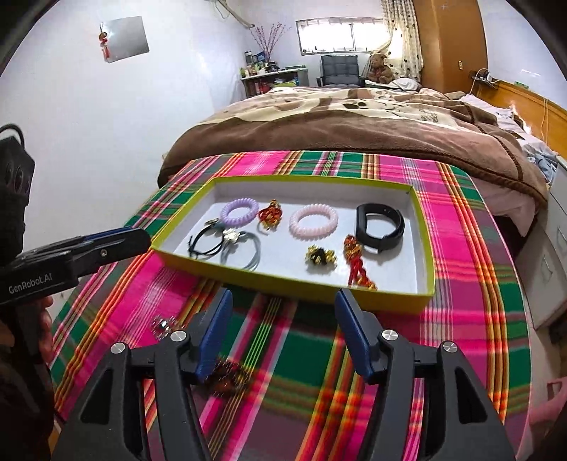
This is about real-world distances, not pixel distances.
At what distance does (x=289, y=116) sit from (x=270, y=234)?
696 mm

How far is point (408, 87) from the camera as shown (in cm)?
169.1

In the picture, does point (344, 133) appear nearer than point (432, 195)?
No

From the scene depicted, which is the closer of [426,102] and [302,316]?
[302,316]

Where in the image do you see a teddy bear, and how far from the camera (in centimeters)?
(379, 67), 178.3 centimeters

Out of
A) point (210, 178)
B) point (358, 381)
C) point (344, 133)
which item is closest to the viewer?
point (358, 381)

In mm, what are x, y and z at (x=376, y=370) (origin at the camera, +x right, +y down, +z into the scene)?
(33, 47, 61)

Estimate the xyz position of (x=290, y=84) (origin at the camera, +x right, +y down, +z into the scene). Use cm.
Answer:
(10.2, -177.3, 207.1)

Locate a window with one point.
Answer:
(340, 35)

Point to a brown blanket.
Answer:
(372, 124)

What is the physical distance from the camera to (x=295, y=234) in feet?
0.783

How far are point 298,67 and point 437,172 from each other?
2.806m

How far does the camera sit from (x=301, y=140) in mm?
674

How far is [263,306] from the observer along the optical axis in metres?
0.184

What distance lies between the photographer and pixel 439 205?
236mm

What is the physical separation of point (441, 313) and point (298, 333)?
0.126 metres

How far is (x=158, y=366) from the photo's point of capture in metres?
0.056

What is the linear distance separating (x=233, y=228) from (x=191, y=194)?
0.159 metres

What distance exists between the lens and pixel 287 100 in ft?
3.457

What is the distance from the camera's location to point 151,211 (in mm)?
344
